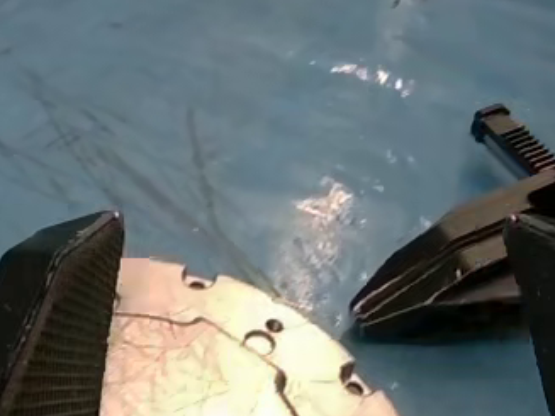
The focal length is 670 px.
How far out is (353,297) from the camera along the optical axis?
16.0cm

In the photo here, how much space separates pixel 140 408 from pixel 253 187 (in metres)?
0.094

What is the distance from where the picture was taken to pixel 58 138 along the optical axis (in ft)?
0.613

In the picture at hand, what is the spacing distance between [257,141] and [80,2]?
0.092 meters

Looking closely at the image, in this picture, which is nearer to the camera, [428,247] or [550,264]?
[550,264]

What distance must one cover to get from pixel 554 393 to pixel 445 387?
0.070 meters

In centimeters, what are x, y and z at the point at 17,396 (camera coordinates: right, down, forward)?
(-2.5, 1.8, 6.3)

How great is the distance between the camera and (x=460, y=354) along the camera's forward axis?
0.554 ft

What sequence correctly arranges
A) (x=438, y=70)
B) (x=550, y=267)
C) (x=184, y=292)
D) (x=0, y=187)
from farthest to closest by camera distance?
(x=438, y=70) > (x=0, y=187) > (x=184, y=292) > (x=550, y=267)

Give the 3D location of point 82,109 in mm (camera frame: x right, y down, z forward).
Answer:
(-59, -30, 199)

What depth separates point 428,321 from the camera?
0.165 m

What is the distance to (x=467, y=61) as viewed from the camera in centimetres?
28.4

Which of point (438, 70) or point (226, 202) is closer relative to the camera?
point (226, 202)

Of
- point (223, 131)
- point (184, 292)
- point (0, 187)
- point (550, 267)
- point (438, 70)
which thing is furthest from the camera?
point (438, 70)

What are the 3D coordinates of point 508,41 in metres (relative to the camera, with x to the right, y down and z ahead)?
(0.105, -0.076, 0.306)

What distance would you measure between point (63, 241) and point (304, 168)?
12.4cm

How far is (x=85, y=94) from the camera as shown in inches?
8.04

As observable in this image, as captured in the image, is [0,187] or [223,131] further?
[223,131]

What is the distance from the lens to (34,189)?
0.170 m

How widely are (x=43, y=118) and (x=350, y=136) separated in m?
0.097

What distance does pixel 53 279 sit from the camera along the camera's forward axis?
0.077 m

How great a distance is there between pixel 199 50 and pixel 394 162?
0.080 m

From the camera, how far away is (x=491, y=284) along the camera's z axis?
159 millimetres
